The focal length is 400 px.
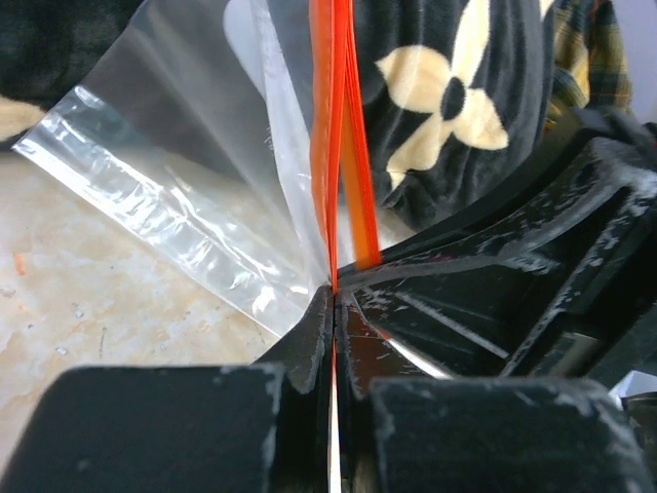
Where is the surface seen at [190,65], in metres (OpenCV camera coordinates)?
(-0.081, -0.103, 0.224)

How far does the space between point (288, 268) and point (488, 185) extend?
19.5cm

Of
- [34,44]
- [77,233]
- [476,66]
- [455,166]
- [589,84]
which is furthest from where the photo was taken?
[589,84]

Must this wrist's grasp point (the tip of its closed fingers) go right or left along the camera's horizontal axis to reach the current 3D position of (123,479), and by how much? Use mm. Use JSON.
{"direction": "left", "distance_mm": 16}

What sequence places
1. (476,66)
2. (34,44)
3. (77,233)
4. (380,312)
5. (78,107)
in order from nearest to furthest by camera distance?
1. (380,312)
2. (34,44)
3. (78,107)
4. (77,233)
5. (476,66)

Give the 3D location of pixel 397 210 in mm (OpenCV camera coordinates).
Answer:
(61, -35, 381)

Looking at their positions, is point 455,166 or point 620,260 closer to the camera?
point 620,260

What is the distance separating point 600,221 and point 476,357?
0.246 feet

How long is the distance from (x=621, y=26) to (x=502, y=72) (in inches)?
13.22

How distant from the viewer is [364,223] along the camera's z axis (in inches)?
5.77

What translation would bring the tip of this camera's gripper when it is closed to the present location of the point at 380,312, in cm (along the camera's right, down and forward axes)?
(1.9, 0.8, 2.0)

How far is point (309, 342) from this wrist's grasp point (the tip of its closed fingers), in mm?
55

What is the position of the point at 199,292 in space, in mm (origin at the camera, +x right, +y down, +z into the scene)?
(-99, 33, 296)

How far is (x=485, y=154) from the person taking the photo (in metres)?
0.34

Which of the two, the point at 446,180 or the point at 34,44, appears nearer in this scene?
the point at 34,44

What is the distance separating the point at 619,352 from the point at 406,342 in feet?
0.25

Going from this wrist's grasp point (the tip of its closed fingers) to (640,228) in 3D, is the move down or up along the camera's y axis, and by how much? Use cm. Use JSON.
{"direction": "up", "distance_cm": 2.4}

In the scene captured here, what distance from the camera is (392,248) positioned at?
6.69 inches

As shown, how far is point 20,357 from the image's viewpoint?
0.23 metres

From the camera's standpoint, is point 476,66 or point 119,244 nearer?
point 119,244

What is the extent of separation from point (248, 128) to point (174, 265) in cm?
11.3

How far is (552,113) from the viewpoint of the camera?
0.48 meters

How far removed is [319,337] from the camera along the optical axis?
0.10 m

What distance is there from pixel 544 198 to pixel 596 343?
0.05 metres

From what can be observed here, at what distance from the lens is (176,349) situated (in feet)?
0.91

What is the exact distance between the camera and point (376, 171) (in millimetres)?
322

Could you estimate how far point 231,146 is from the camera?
284mm
